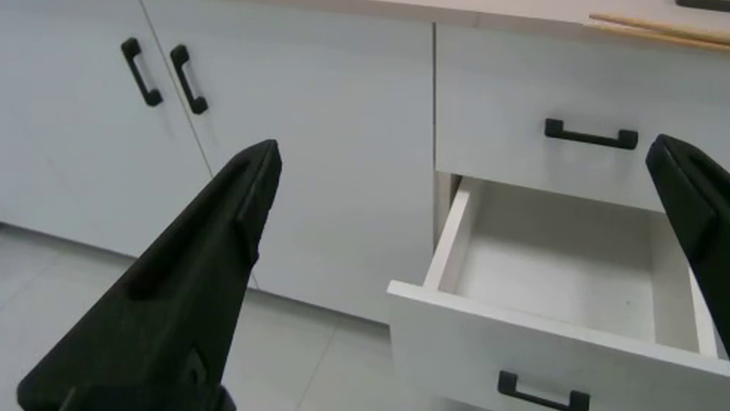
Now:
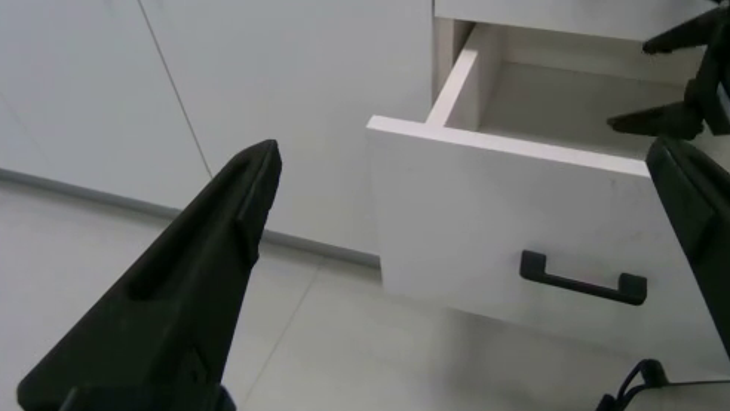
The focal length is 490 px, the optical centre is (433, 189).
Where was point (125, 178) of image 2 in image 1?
hidden
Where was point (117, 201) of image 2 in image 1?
hidden
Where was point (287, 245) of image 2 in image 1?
[306, 305]
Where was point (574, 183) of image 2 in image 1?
[535, 339]
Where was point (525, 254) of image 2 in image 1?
[502, 373]
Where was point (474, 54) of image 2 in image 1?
[466, 195]
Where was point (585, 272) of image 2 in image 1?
[546, 388]
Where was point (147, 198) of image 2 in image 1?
hidden
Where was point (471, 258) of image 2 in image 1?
[463, 371]
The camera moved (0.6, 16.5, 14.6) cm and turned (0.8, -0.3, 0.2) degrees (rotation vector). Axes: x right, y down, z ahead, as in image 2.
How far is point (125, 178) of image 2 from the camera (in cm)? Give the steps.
Match in image 1: hidden, so can't triangulate
Estimated depth ≈ 84.4 cm
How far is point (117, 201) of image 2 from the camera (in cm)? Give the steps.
Match in image 1: hidden, so can't triangulate
Estimated depth ≈ 98.4 cm
